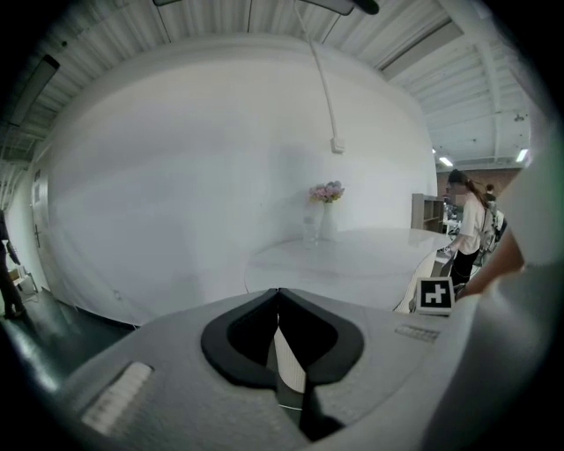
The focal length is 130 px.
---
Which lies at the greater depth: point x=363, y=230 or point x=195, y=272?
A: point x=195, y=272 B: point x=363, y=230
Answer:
B
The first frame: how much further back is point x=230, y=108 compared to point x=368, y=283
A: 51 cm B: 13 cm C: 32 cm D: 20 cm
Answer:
C
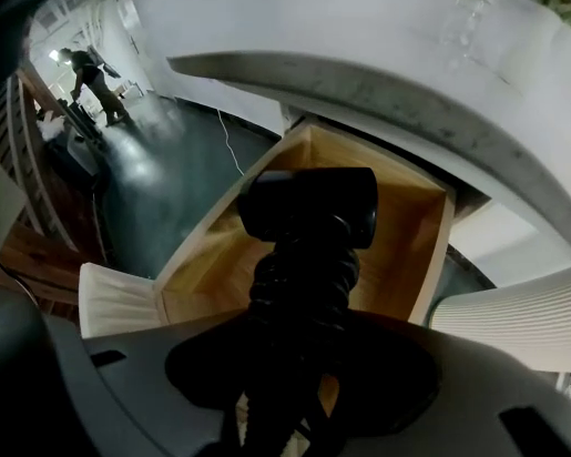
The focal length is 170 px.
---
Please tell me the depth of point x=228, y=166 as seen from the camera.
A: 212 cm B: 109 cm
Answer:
B
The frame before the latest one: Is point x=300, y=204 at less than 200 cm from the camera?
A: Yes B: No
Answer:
A
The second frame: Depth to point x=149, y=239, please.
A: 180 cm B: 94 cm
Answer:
B
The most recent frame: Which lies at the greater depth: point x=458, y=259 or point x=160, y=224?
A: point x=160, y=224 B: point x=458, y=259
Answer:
A
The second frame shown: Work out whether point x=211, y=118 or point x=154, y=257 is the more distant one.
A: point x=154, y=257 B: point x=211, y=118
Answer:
B
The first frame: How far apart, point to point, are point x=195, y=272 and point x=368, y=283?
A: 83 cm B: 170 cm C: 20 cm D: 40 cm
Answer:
A
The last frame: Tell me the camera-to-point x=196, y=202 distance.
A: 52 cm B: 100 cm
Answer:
B
